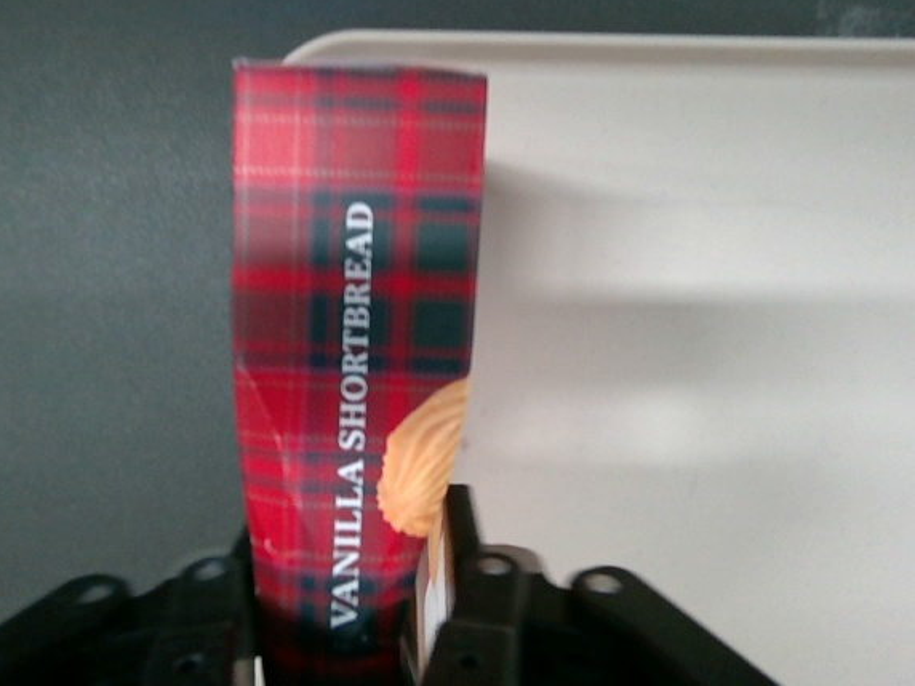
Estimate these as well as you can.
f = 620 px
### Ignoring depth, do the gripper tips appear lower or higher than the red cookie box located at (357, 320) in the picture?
lower

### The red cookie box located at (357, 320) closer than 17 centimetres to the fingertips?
yes

